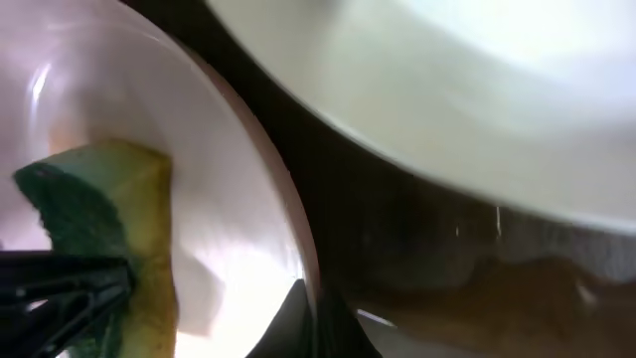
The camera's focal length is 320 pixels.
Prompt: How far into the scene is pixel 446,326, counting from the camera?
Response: 9.2 cm

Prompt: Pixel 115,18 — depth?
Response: 10.9 cm

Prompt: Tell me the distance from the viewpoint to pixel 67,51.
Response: 12.5 cm

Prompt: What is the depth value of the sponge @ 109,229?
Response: 11.2 cm

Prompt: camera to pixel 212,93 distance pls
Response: 10.0 cm

